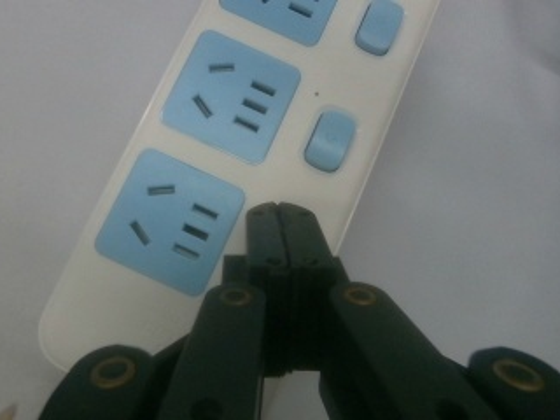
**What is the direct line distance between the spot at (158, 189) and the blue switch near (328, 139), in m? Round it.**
0.05 m

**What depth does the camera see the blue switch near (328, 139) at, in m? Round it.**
0.11 m from the camera.

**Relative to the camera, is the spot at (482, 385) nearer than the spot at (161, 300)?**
Yep.

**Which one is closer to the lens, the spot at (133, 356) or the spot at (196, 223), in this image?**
It's the spot at (133, 356).

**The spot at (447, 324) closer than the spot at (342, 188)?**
Nope.

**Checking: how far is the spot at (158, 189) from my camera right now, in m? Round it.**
Approximately 0.11 m.

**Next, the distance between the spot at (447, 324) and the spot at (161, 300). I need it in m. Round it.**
Close to 0.11 m.

